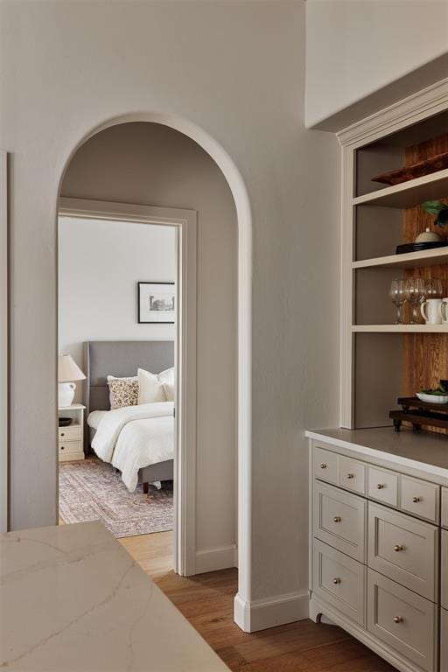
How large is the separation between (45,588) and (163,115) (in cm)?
205

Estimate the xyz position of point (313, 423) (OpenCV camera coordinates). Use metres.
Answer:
(0.44, 0.43, 2.93)

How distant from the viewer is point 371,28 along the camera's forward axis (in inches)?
97.9

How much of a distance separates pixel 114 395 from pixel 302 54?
179 inches

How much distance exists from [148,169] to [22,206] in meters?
1.26

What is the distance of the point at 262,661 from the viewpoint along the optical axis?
252cm

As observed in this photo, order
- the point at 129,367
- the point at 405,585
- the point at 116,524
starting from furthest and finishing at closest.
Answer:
the point at 129,367
the point at 116,524
the point at 405,585

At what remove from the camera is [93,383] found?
6824 millimetres

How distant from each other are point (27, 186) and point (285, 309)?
50.0 inches

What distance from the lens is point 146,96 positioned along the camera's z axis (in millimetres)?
2527

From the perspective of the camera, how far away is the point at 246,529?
2.79 metres

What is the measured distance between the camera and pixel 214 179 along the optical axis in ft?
11.7

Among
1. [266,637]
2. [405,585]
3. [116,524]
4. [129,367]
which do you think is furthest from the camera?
[129,367]

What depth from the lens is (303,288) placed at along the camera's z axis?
2.90 m

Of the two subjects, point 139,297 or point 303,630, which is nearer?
point 303,630

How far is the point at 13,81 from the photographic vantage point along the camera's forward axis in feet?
7.36

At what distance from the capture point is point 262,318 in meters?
2.79

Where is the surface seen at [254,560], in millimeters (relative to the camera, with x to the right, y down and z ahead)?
(139, 1036, 2773)

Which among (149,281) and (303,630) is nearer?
(303,630)

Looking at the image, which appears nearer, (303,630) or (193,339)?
(303,630)

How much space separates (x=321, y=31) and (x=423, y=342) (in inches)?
61.6

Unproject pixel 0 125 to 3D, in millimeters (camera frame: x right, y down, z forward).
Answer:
(-822, -773, 2209)

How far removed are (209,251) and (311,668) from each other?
7.19 ft
